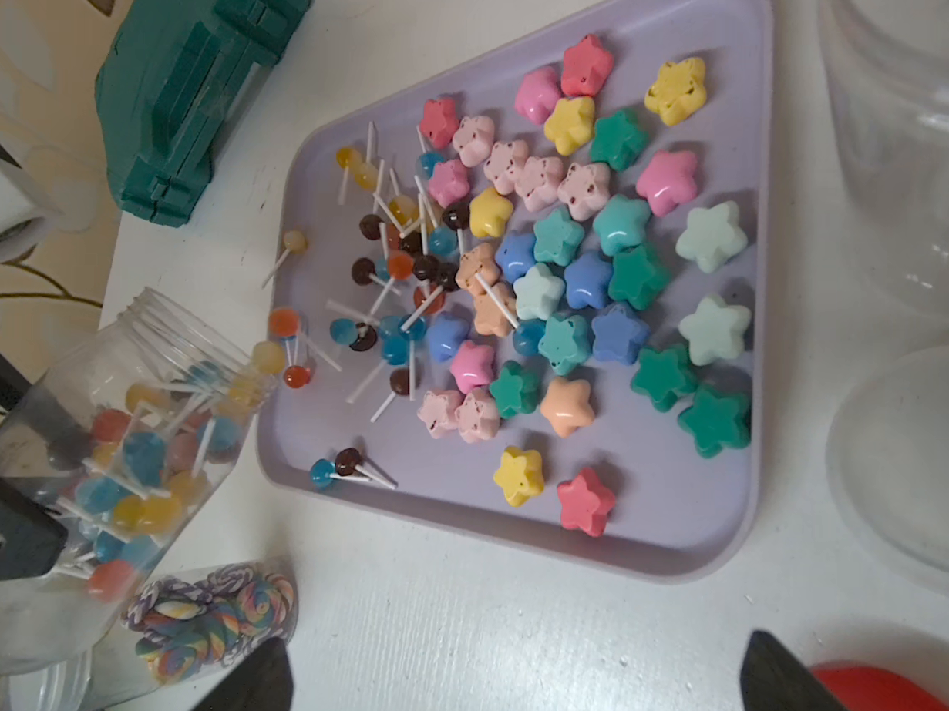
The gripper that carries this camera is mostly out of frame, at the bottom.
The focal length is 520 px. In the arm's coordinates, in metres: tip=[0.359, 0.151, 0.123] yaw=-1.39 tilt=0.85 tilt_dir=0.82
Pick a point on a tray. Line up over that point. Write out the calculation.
Tray: at (671, 514)
Spot straight below the gripper: (677, 580)
Error right in the picture: about -0.003 m
Error up in the picture: about 0.021 m
Picture right, in the arm's axes = (cos(yaw), sin(yaw)) = (cos(-1.39), sin(-1.39)) = (0.180, -0.984)
Picture up, in the arm's axes = (-sin(yaw), cos(yaw)) = (0.984, 0.180)
Move = error right * picture right + error up * picture up = -0.003 * (0.180, -0.984) + 0.021 * (0.984, 0.180) = (0.020, 0.007) m
Goal = tip + move = (0.359, 0.151) + (0.020, 0.007) = (0.379, 0.158) m
Distance to move = sqrt(0.020^2 + 0.007^2) = 0.021 m
Lined up to begin with (within 0.02 m)? 0.021 >= 0.02, so no
